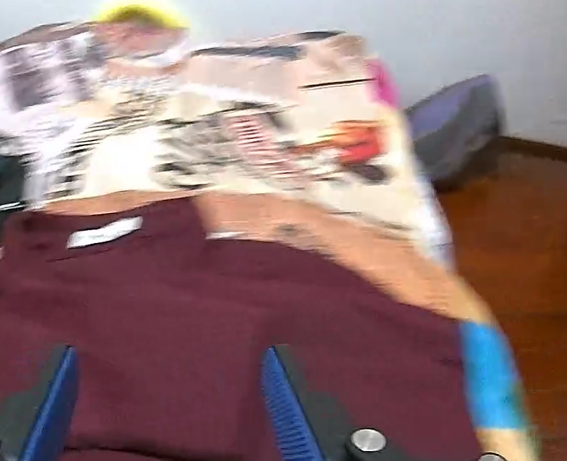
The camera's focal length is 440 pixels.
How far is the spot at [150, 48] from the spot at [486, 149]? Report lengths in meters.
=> I get 1.219m.
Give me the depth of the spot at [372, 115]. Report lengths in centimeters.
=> Around 70.4cm.
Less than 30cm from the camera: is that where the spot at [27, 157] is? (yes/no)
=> no
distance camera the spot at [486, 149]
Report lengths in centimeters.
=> I'd say 146.1cm.
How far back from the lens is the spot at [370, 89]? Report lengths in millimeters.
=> About 747mm from the camera.
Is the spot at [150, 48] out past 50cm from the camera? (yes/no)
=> yes
